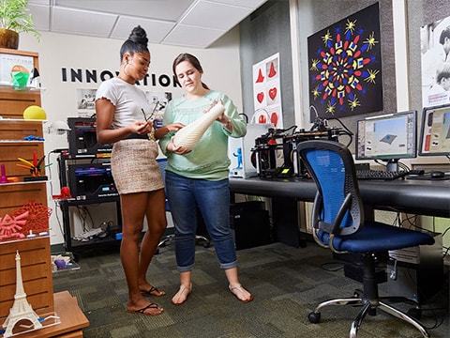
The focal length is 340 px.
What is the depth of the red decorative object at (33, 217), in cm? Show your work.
Edges: (13, 214), (50, 214)
Real size: about 15.5 cm
Apparent size = 50 - 13 = 37 px
Distance = focal length * real size / apparent size = 340 * 15.5 / 37 = 142.4 cm
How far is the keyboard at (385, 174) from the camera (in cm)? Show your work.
Edges: (356, 174), (407, 174)
Real size: about 25.5 cm
Apparent size = 407 - 356 = 51 px
Distance = focal length * real size / apparent size = 340 * 25.5 / 51 = 170.0 cm
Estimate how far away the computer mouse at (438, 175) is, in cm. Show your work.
Edges: (429, 174), (445, 174)
Real size: about 7.4 cm
Apparent size = 445 - 429 = 16 px
Distance = focal length * real size / apparent size = 340 * 7.4 / 16 = 157.2 cm
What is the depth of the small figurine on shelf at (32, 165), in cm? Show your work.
Edges: (16, 164), (52, 164)
Real size: about 14.9 cm
Apparent size = 52 - 16 = 36 px
Distance = focal length * real size / apparent size = 340 * 14.9 / 36 = 140.7 cm
